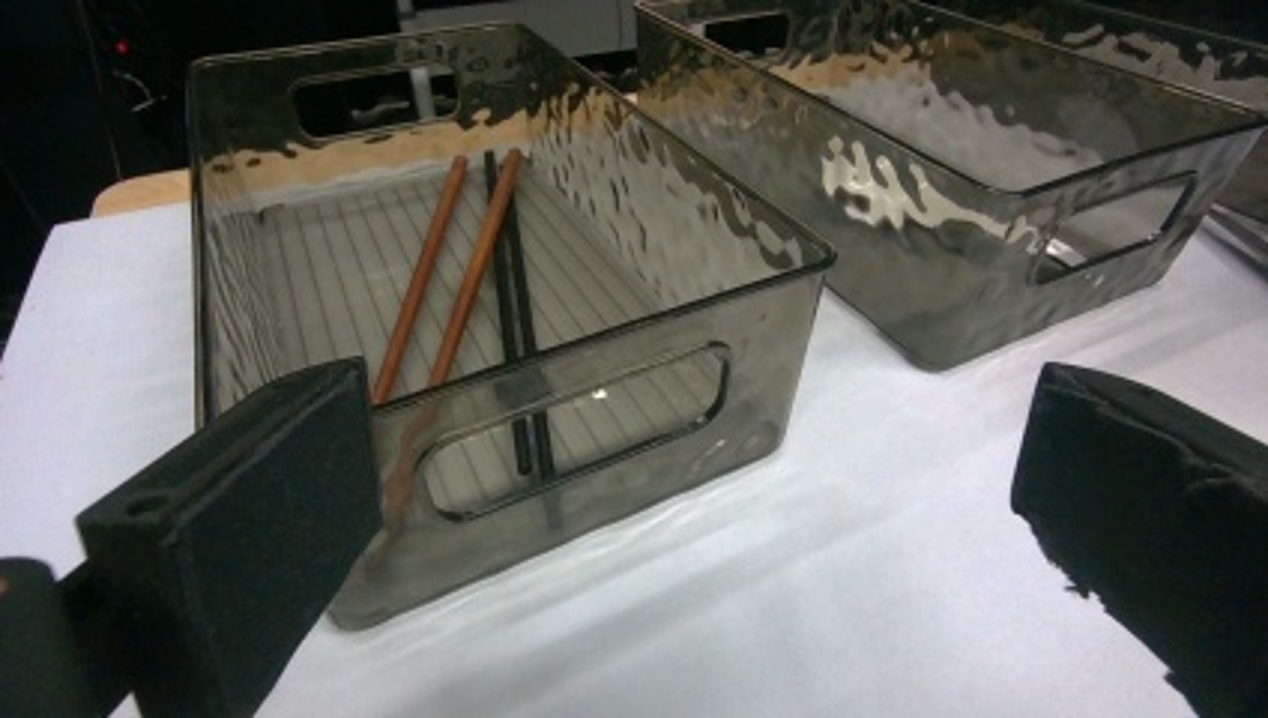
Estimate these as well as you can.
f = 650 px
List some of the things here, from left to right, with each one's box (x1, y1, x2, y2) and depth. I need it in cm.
clear gray plastic bin: [191, 24, 834, 628]; 26.9 cm
brown chopstick: [371, 156, 467, 404]; 30.0 cm
brown chopstick: [428, 150, 523, 386]; 32.5 cm
black chopstick: [484, 153, 559, 527]; 21.6 cm
clear gray plastic bin: [637, 0, 1265, 368]; 20.4 cm
clear gray plastic bin: [936, 0, 1268, 221]; 33.9 cm

